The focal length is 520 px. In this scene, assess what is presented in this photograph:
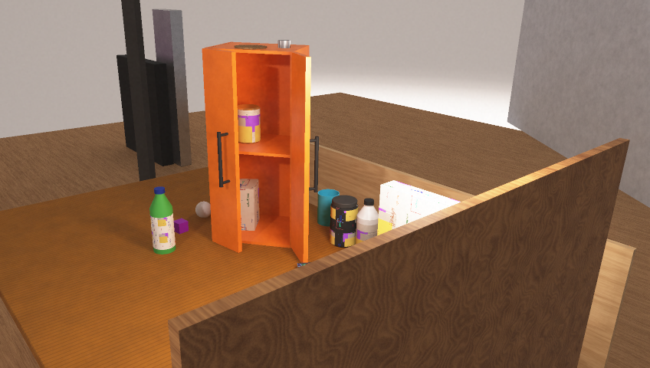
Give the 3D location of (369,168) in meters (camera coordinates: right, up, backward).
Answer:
(0.171, 0.061, -2.015)

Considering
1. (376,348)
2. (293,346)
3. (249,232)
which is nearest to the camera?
(293,346)

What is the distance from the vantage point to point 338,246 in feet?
5.25

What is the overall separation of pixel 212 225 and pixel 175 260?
0.16 m

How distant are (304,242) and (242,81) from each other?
22.56 inches

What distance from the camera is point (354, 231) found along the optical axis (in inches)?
62.77

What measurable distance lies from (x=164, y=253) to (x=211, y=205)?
0.20 m

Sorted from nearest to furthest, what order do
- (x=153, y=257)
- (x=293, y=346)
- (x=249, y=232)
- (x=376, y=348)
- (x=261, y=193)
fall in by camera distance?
(x=293, y=346) < (x=376, y=348) < (x=153, y=257) < (x=249, y=232) < (x=261, y=193)

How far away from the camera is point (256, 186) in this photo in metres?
1.68

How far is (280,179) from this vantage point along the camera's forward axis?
1755 mm

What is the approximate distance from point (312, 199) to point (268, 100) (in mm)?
749

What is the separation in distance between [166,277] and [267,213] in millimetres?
485

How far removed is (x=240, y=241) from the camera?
154.2 centimetres

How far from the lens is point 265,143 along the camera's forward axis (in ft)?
5.24

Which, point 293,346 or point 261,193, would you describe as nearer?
point 293,346

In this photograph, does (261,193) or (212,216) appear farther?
(261,193)

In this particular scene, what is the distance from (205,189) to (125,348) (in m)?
0.98

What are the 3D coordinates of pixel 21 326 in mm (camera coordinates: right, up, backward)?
(-697, -328, -1189)

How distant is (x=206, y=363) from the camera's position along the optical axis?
46.6cm

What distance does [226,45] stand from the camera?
59.51 inches

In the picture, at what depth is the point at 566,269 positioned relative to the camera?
40.97 inches

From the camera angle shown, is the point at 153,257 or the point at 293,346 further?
the point at 153,257

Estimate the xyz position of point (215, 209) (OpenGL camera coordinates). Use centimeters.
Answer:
(-32.9, -7.7, -156.4)
